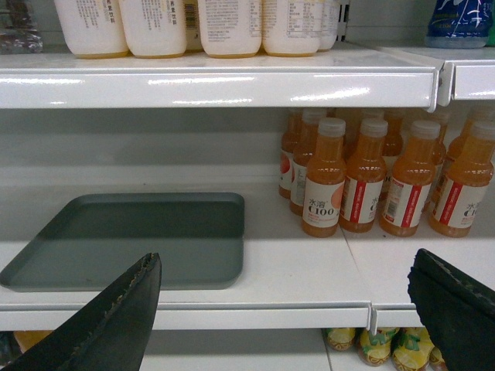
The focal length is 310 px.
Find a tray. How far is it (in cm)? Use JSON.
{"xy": [76, 241], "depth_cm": 51.8}
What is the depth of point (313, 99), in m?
0.27
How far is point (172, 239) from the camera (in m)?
0.52
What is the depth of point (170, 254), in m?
0.48
